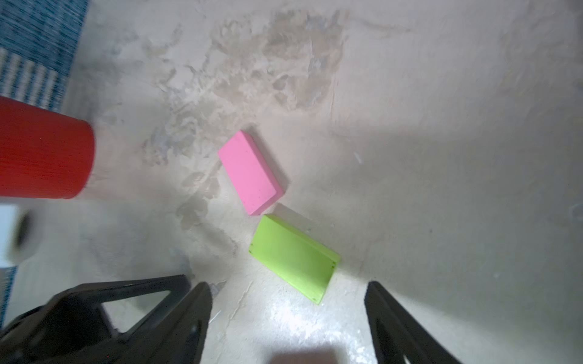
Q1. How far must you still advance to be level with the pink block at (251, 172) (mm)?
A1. That'd be 83 mm.

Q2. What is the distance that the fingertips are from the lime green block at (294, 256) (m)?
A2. 0.044 m.

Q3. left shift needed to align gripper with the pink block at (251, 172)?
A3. yes

